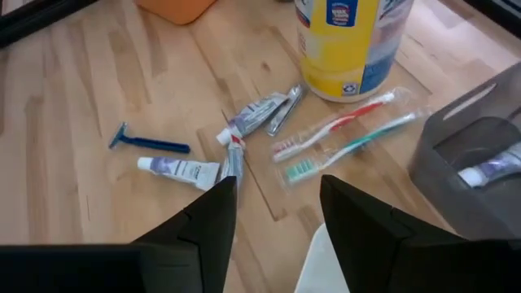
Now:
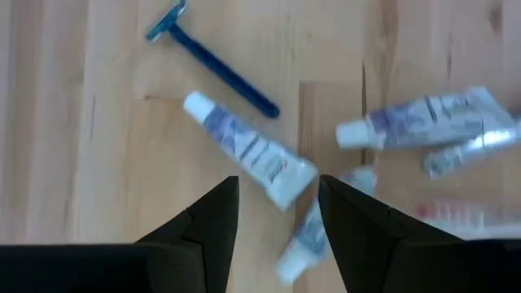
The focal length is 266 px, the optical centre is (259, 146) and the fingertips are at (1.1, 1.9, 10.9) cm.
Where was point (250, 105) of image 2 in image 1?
[175, 153]
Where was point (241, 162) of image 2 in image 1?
[176, 175]
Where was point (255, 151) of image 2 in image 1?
[181, 167]
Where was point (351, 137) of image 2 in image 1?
[223, 137]
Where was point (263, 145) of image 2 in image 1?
[184, 163]
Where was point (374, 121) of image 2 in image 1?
[229, 125]
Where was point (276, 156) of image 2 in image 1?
[193, 165]
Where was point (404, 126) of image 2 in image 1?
[242, 119]
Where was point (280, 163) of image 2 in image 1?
[197, 167]
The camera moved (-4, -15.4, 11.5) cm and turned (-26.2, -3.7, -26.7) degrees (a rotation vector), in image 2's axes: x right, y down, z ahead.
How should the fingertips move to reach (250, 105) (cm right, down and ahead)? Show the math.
In image 1: (175, 153)
Lens distortion: small
With the camera's turn undone = (175, 153) rotated by (26.2, 3.7, 26.7) degrees = (220, -12)
Parallax in y = -12 − 105 = -117 px
Pixels from centre = -12 − 146 = -158 px
Depth = (focal length × move down − pixels from centre × move ahead) ÷ parallax = (266 × (-15.4) − (-158) × 11.5) ÷ (-117) = (-4096.4 − (-1817)) ÷ (-117) = -2279.4 ÷ (-117) = 19.5 cm
Right of the camera = (x − centre x) × depth ÷ focal length = (250 − 259) × 19.5 ÷ 266 = -0.7 cm
Down from the camera = (y − centre y) × depth ÷ focal length = (105 − 146) × 19.5 ÷ 266 = -3.0 cm
From the fingertips = (right, down, depth) − fingertips = (-0.7, -3.0, 19.5) − (1.1, 1.9, 10.9) = (-1.8, -4.9, 8.6) cm
If I closed now, would that point be between the fingertips? no
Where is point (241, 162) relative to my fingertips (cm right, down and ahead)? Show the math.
In image 1: (176, 175)
Lens distortion: small
With the camera's turn undone = (176, 175) rotated by (26.2, 3.7, 26.7) degrees = (213, 14)
Parallax in y = 14 − 162 = -148 px
Pixels from centre = 14 − 146 = -132 px
Depth = (focal length × move down − pixels from centre × move ahead) ÷ parallax = (266 × (-15.4) − (-132) × 11.5) ÷ (-148) = (-4096.4 − (-1518)) ÷ (-148) = -2578.4 ÷ (-148) = 17.4 cm
Right of the camera = (x − centre x) × depth ÷ focal length = (241 − 259) × 17.4 ÷ 266 = -1.2 cm
Down from the camera = (y − centre y) × depth ÷ focal length = (162 − 146) × 17.4 ÷ 266 = 1.0 cm
From the fingertips = (right, down, depth) − fingertips = (-1.2, 1.0, 17.4) − (1.1, 1.9, 10.9) = (-2.3, -0.9, 6.5) cm
If I closed now, would that point be between the fingertips? no
